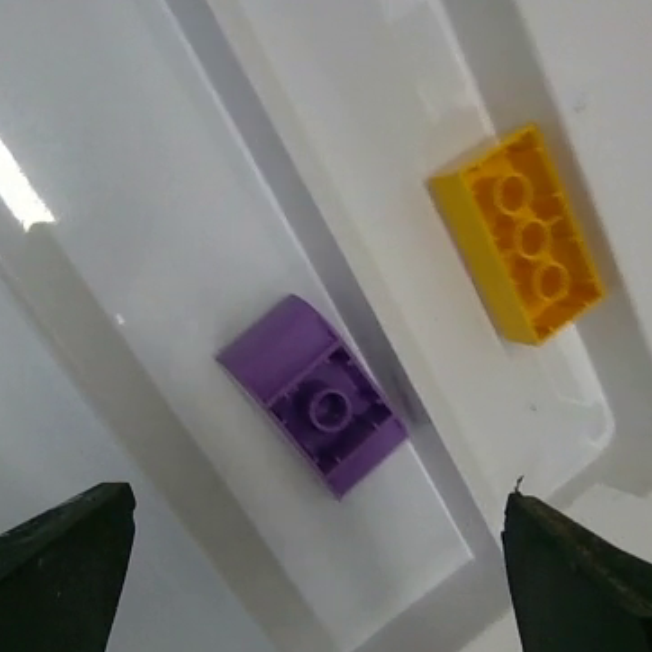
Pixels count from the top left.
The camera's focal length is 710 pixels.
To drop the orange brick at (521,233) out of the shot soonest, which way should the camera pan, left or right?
left
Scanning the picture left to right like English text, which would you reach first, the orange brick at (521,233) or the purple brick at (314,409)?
the purple brick
